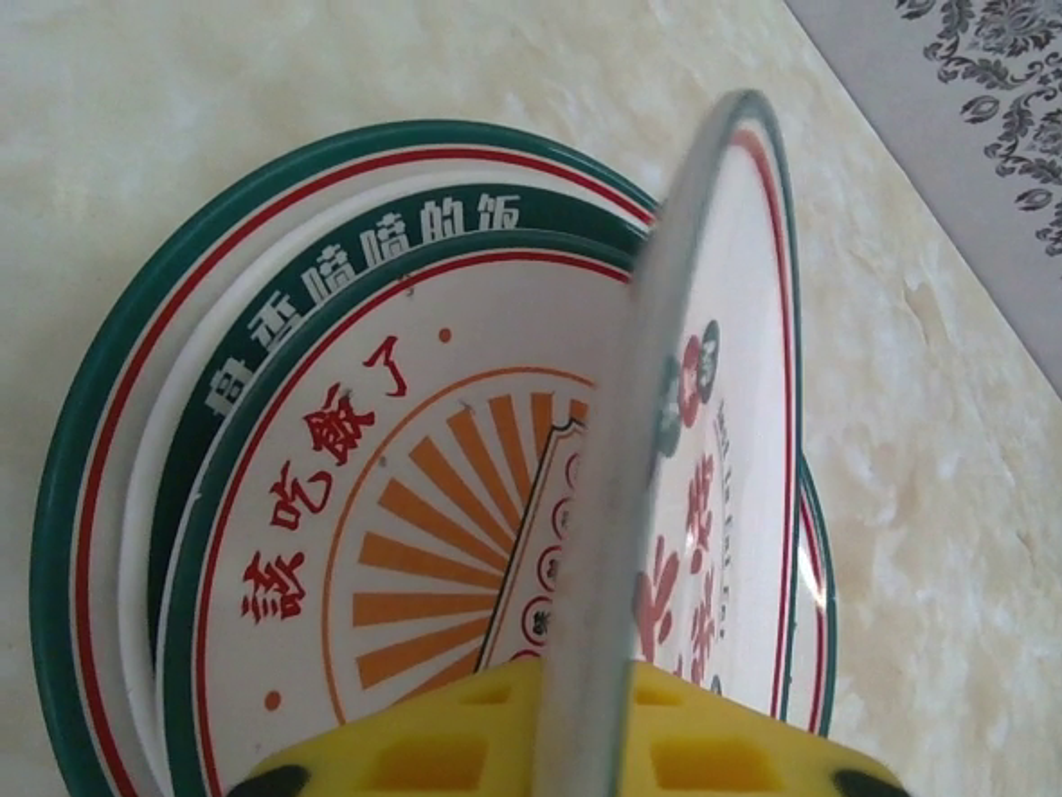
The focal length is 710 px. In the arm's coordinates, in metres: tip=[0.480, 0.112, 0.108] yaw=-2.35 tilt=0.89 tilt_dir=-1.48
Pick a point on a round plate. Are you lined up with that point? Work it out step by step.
Round plate: pixel (114, 790)
Spot straight below the gripper: (390, 654)
Gap right in the picture ≈ -0.043 m
Gap up in the picture ≈ -0.019 m
Picture right, in the arm's axes = (cos(yaw), sin(yaw)) = (cos(-2.35), sin(-2.35)) = (-0.703, -0.711)
Picture up, in the arm's axes = (-sin(yaw), cos(yaw)) = (0.711, -0.703)
Move = gap right × picture right + gap up × picture up = -0.043 × (-0.703, -0.711) + (-0.019) × (0.711, -0.703) = (0.017, 0.044) m
Goal = tip + move = (0.480, 0.112) + (0.017, 0.044) = (0.497, 0.156) m
Length of the move = √(0.017² + 0.044²) = 0.047 m
Lined up (within 0.02 m)? 0.047 ≥ 0.02, so no
